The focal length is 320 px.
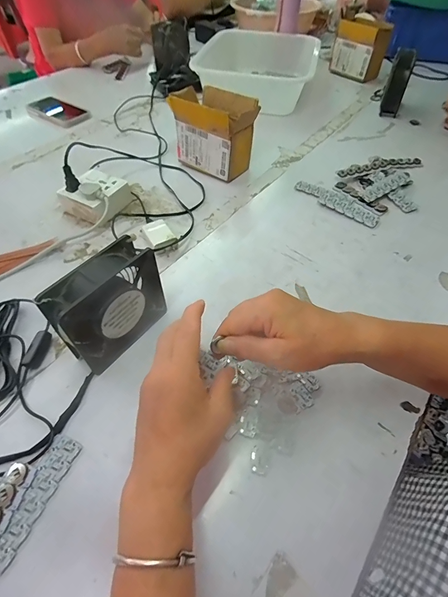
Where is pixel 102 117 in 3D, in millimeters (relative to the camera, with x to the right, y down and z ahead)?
(-297, -445, 789)

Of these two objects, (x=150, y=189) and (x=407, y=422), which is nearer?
(x=407, y=422)

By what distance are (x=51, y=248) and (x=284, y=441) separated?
437mm

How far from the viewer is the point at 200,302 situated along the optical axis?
290mm

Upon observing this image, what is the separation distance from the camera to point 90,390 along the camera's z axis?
0.36m

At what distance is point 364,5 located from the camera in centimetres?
112.4

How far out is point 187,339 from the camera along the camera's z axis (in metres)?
0.26

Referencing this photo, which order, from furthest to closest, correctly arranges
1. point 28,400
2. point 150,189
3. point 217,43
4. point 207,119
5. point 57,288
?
point 217,43 → point 150,189 → point 207,119 → point 28,400 → point 57,288

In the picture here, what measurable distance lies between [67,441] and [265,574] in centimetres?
21.9

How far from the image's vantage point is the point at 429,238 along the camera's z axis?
517mm

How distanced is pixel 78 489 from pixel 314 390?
0.846 feet

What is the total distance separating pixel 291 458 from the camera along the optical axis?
32.0 cm

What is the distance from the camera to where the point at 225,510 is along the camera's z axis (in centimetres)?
29.4

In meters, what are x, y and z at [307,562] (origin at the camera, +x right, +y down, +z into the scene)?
(0.070, 0.222, 0.270)

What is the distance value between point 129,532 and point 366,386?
27.7cm

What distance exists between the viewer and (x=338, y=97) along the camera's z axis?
896 mm

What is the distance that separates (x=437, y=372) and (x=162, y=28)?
3.405 feet

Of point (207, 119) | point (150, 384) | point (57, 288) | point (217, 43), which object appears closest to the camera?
point (150, 384)

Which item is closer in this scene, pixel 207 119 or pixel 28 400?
pixel 28 400

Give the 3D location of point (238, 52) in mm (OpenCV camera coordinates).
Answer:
(43, -727, 949)

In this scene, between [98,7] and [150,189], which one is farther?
[98,7]

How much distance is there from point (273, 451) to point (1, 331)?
351 mm

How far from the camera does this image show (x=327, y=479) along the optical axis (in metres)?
0.31
